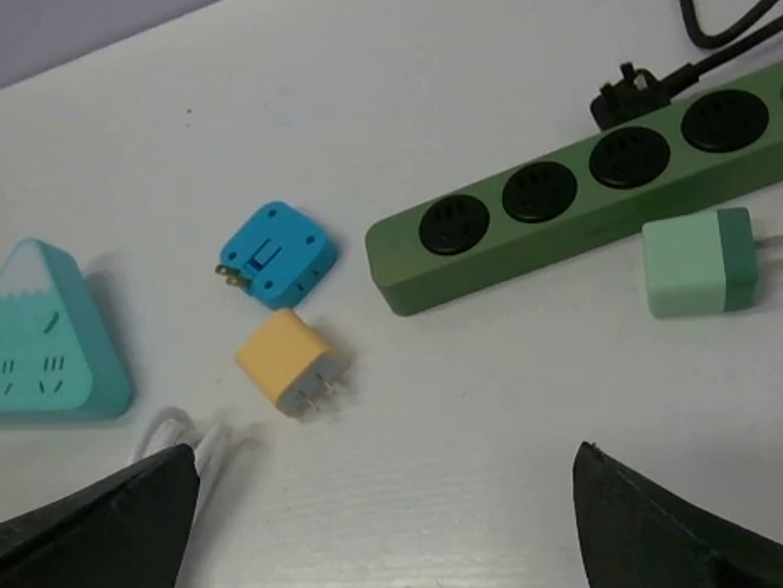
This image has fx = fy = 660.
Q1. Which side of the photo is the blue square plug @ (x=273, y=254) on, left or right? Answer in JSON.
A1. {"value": "left"}

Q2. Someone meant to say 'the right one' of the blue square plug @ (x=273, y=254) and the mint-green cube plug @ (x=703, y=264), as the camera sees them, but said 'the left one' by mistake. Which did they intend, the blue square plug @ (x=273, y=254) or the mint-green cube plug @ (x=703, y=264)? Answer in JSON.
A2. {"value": "the mint-green cube plug"}

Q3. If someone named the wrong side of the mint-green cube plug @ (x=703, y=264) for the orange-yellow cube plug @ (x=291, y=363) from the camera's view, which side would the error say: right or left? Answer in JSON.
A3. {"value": "right"}

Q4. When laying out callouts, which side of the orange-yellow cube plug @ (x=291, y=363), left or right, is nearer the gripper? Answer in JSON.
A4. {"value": "right"}

